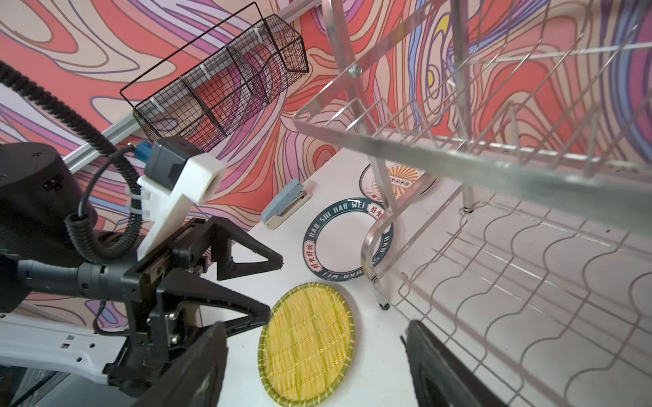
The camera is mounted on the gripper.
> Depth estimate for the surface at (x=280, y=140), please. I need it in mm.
Roughly 710 millimetres.
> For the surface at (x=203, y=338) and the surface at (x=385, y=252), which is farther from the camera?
The surface at (x=385, y=252).
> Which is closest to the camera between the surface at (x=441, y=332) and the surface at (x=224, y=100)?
The surface at (x=441, y=332).
